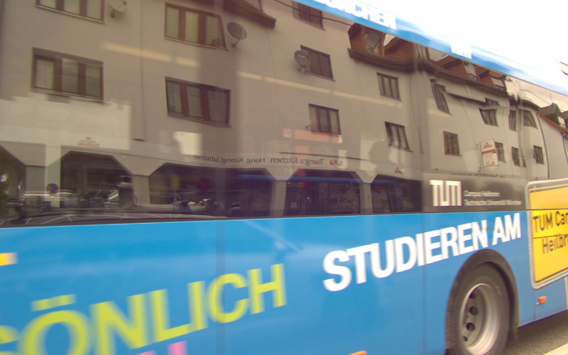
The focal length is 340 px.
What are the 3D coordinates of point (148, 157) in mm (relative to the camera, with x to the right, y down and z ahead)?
(-687, -97, 1726)

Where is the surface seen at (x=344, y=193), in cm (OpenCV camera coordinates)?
(87, 22, 485)

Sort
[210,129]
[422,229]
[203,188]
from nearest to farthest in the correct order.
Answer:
[422,229]
[203,188]
[210,129]

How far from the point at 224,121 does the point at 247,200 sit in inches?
81.1

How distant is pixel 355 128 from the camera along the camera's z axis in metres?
3.57

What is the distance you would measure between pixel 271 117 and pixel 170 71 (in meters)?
1.98

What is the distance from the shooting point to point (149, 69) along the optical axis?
2.46 meters

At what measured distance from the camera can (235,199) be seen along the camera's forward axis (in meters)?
2.58

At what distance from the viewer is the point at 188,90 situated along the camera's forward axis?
3175 millimetres

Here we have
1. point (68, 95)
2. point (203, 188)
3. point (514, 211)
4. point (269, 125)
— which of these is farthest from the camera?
point (269, 125)

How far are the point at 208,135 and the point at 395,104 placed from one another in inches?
110

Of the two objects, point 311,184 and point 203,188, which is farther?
point 203,188

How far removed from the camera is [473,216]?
2.88 m

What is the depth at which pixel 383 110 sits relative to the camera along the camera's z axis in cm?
500

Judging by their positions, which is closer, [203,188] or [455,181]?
[455,181]

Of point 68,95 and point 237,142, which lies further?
point 237,142

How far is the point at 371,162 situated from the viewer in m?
3.14

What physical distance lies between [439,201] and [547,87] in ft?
6.88

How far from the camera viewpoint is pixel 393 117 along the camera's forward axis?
5018 millimetres

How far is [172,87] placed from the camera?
312cm

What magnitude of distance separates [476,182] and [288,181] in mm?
1662

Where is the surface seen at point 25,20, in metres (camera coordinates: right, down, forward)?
(-1.00, -0.58, 1.33)

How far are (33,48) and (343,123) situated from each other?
14.0 ft
